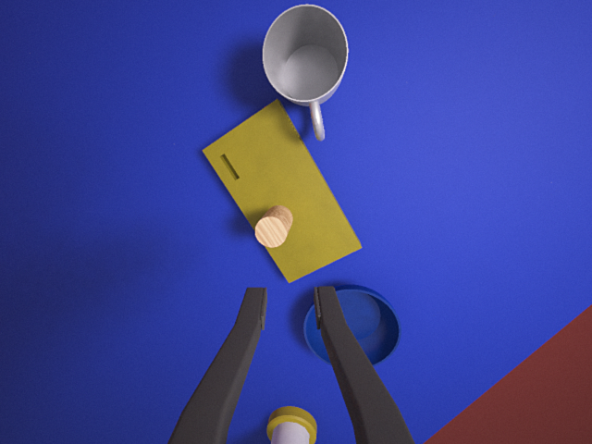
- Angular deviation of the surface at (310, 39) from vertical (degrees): 5
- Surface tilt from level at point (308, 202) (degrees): 0
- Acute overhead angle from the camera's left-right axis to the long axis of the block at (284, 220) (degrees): 59
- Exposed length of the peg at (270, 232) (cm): 5.6
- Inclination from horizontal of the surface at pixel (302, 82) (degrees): 0
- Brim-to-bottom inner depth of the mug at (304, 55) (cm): 8.9
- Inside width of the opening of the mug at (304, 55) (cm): 7.5
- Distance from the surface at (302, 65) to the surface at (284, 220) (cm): 18.8
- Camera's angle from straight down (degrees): 18
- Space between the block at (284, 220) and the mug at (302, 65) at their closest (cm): 1.1
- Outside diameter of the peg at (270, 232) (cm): 3.7
